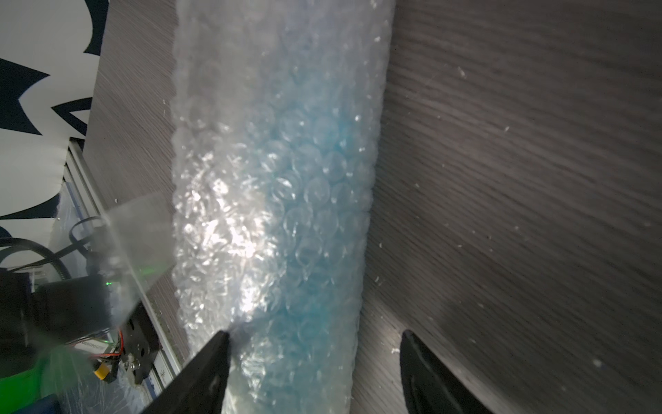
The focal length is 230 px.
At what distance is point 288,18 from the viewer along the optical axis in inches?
2.65

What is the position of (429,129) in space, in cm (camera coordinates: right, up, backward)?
(5.1, 3.4, -10.8)

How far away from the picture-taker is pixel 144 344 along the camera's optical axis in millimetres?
244

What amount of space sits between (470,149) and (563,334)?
0.073m

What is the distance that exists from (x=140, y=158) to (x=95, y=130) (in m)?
0.180

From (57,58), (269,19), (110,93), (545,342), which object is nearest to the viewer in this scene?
(269,19)

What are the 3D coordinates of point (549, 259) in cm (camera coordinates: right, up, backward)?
(8.7, -1.8, -8.7)

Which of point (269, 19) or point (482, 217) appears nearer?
point (269, 19)

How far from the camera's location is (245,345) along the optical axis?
7.9cm

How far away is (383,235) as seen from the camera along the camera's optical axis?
0.121 m

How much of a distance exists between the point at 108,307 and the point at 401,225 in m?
0.344

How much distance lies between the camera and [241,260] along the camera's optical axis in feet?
0.256

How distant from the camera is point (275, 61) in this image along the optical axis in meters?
0.069

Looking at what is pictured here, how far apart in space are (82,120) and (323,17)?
0.583 m

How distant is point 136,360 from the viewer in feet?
0.823

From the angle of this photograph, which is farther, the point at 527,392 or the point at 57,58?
the point at 57,58

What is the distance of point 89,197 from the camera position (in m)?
0.376

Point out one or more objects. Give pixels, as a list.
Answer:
- clear flat strip (139, 222)
- blue glow (315, 179)
